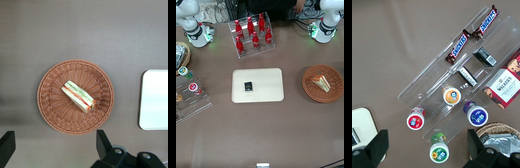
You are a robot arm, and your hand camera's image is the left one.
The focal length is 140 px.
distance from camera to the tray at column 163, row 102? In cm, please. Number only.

63.3

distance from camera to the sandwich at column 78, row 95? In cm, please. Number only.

49.5

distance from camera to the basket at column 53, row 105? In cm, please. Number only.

56.5

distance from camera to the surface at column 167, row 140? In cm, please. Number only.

66.0

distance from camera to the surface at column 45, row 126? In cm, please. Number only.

58.3

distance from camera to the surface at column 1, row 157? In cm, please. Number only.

10.9

